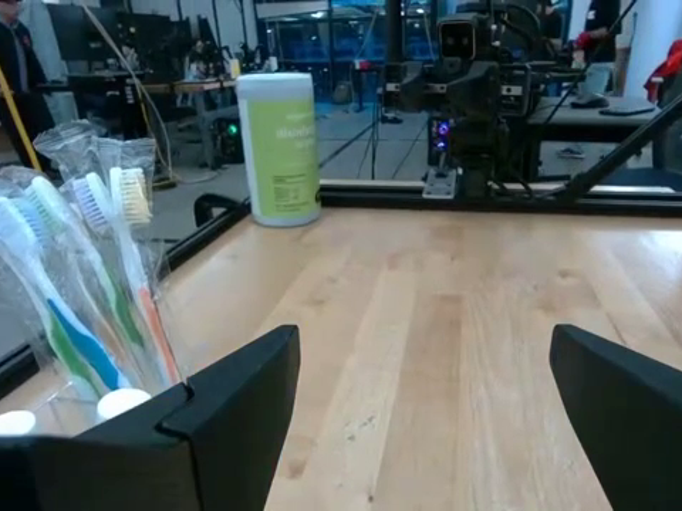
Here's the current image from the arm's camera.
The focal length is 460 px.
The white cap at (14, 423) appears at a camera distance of 19.0 centimeters.
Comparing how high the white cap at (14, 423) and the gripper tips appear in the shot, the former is lower.
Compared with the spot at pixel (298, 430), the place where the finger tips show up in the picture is higher.
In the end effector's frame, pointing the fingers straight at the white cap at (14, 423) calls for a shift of 16.3 centimeters left and 7.4 centimeters down.
